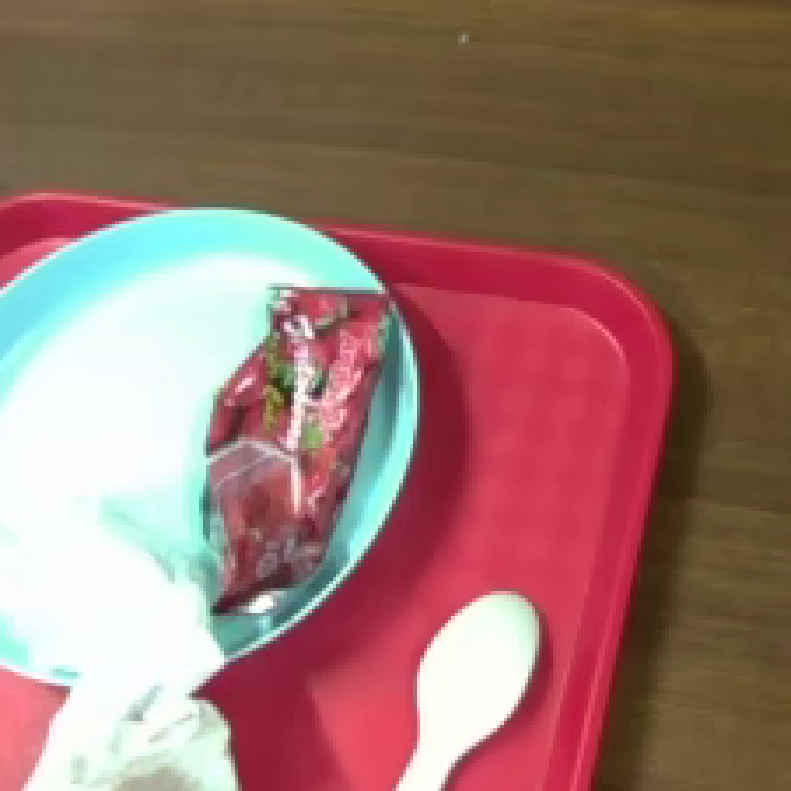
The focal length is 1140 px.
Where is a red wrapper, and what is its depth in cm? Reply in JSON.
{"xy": [285, 435], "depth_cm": 38.3}
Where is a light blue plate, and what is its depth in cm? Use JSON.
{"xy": [138, 302], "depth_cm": 43.3}
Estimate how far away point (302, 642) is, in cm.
36.8
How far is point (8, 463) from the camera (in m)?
0.41
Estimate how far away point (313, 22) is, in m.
0.50
